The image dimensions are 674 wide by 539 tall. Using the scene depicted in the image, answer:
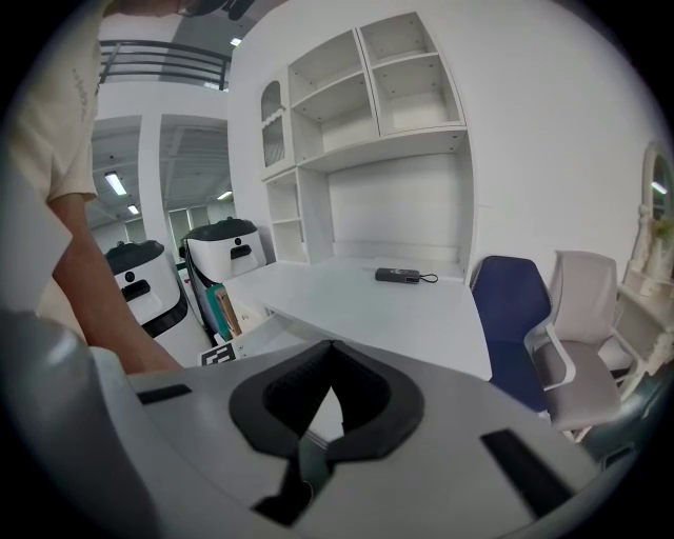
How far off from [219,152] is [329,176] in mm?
3173

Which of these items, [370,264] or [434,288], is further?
[370,264]

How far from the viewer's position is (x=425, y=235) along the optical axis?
2.276ft

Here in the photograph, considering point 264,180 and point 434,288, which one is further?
point 264,180

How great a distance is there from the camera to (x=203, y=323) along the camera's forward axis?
120.9 cm

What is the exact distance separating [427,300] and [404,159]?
64.5 cm

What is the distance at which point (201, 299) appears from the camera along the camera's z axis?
1.027 m

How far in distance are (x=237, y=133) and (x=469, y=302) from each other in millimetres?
2267

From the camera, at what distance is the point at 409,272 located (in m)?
0.550

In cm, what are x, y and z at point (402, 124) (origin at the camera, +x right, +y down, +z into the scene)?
(32.7, -66.1, 56.2)

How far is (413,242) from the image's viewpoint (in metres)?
0.739

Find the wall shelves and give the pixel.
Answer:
(358, 95)

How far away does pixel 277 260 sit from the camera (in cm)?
99.5

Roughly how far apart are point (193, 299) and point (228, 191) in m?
4.702

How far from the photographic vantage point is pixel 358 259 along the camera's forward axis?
861 millimetres

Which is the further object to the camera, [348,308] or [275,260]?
[275,260]

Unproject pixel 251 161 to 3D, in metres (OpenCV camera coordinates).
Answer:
(-0.772, -0.980, 1.241)

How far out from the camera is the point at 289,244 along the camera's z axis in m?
1.039
